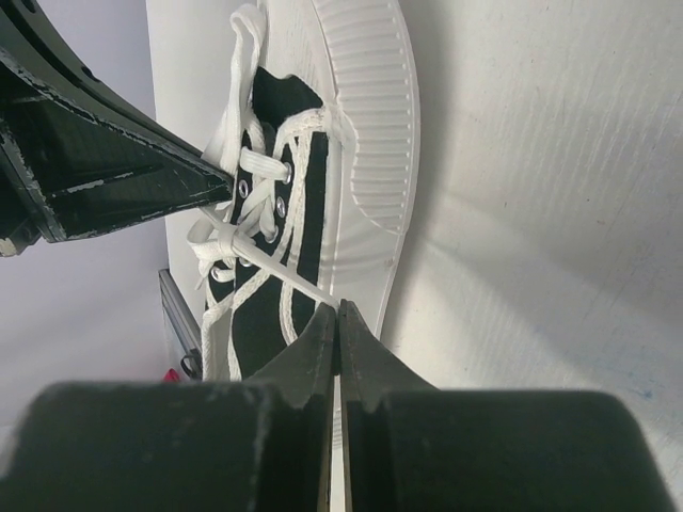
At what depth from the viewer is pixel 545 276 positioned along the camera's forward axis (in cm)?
12.4

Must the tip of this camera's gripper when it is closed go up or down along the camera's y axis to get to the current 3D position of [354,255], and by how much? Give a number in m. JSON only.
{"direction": "up", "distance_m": 0.020}

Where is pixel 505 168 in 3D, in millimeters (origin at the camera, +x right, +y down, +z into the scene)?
(50, -29, 128)

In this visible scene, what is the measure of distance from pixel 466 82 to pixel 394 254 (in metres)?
0.067

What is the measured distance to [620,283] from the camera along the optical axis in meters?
0.107

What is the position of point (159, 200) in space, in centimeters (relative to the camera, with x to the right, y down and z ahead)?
(-8.8, -3.0, 20.0)

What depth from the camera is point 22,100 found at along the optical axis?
6.40 inches

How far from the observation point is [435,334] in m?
0.167

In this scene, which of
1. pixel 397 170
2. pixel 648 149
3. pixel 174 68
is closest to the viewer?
pixel 648 149

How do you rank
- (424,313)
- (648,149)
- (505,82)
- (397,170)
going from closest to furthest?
(648,149) → (505,82) → (397,170) → (424,313)

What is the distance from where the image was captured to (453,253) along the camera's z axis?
152mm

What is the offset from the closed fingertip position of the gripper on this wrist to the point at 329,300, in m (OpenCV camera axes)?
(-0.004, -0.003, 0.005)

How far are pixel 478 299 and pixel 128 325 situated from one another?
0.797m

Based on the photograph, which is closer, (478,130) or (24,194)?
(478,130)

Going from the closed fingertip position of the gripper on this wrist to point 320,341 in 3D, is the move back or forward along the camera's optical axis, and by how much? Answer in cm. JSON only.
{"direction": "back", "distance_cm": 4.8}

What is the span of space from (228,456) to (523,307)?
0.121 meters

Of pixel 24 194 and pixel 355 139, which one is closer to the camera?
pixel 355 139

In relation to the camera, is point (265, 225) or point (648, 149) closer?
point (648, 149)

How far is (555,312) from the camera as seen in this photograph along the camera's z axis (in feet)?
0.404

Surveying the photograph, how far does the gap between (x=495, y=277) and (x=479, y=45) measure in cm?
7.4

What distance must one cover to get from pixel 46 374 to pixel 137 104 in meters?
0.507

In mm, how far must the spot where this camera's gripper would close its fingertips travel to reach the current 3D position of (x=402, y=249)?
42

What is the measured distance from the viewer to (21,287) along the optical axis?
0.652 m

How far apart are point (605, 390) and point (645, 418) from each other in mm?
10

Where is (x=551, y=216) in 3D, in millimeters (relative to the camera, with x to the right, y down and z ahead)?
(60, -13, 119)

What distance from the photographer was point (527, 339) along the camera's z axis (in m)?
0.133

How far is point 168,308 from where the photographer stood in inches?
28.78
